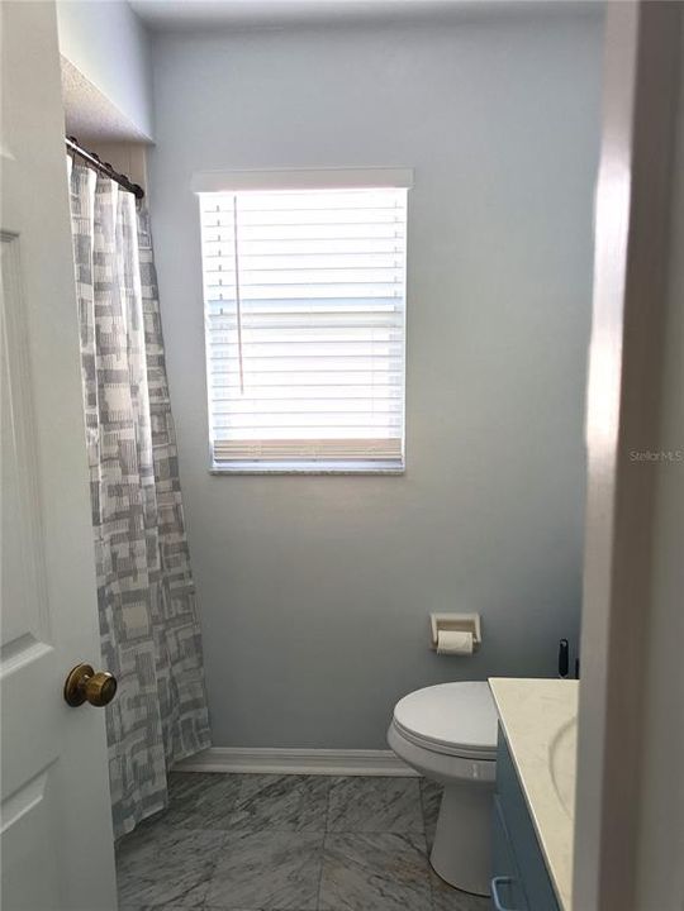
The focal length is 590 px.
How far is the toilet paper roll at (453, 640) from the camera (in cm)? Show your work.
Edges: (437, 641), (474, 643)
Real size ≈ 12.8 cm
Size in the image = √((474 - 437)² + (643 - 641)²) = 37 px
Distance from the camera = focal length × real size / size in the image = 590 × 12.8 / 37 = 204.1 cm
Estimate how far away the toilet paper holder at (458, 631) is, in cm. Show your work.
Edges: (431, 633), (481, 633)
Real size ≈ 17.8 cm
Size in the image = 481 - 431 = 50 px
Distance from the camera = focal length × real size / size in the image = 590 × 17.8 / 50 = 210.0 cm
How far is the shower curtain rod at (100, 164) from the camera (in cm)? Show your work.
Edges: (65, 142), (143, 198)
Real size ≈ 28.6 cm
Size in the image = √((143 - 65)² + (198 - 142)²) = 96 px
Distance from the camera = focal length × real size / size in the image = 590 × 28.6 / 96 = 175.8 cm
